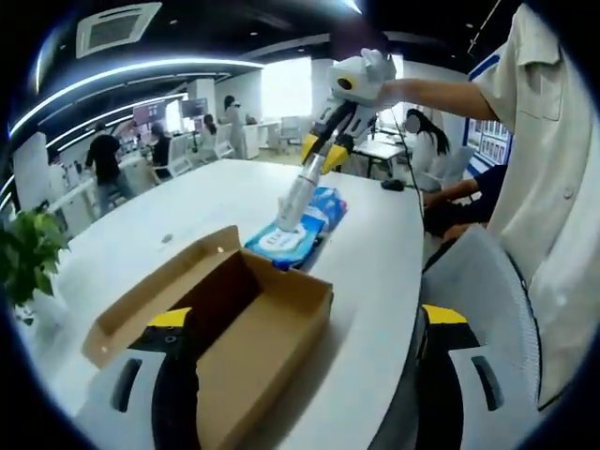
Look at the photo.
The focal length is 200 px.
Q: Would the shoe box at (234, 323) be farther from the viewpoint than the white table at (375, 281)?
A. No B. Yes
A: A
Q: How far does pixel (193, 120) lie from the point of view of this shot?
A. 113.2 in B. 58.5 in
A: A
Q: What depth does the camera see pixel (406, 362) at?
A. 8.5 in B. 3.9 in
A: A
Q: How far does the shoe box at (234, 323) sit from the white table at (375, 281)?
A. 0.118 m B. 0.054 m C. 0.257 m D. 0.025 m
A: C
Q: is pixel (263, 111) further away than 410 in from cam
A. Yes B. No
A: B
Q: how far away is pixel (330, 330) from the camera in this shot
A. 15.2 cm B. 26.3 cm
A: B
